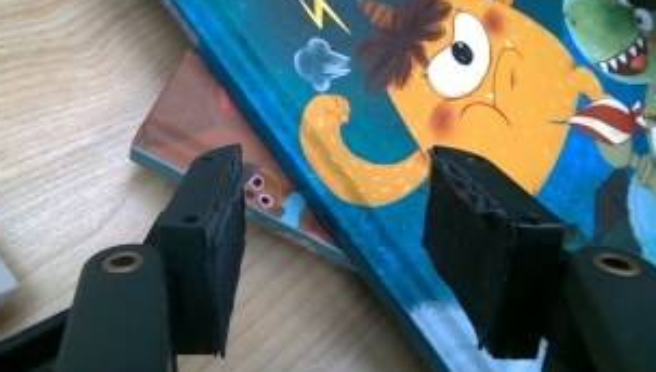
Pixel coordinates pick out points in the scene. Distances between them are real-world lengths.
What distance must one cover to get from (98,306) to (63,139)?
87 mm

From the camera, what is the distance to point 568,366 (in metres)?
0.071

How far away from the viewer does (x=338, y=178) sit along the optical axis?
0.126 metres

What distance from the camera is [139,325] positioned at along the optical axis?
57 mm

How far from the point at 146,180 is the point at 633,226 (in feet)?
0.521

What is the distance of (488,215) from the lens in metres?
0.079

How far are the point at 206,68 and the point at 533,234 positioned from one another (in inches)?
3.71

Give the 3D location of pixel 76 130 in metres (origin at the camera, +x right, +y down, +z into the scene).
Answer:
(-0.073, -0.016, 0.130)

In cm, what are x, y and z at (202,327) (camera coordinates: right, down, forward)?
(-2.1, 2.3, 7.5)

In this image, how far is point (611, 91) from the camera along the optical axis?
0.591 feet

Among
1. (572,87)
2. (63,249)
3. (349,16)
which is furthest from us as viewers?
(572,87)

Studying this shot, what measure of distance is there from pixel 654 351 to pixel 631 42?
17.7cm

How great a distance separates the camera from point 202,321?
7.5 centimetres

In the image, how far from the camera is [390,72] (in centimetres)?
14.2

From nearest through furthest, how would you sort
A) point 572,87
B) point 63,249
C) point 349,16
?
1. point 63,249
2. point 349,16
3. point 572,87

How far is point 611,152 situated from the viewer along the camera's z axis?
0.171 meters

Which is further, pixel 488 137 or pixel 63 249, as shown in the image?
pixel 488 137

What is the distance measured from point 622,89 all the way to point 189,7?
159 mm

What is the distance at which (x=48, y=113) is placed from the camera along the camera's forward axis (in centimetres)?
12.8

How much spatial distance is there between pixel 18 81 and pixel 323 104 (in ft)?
0.288

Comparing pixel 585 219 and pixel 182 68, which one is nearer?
pixel 182 68

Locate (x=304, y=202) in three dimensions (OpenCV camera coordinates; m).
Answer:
(-0.007, 0.004, 0.130)

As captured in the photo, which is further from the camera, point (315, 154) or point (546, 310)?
point (315, 154)
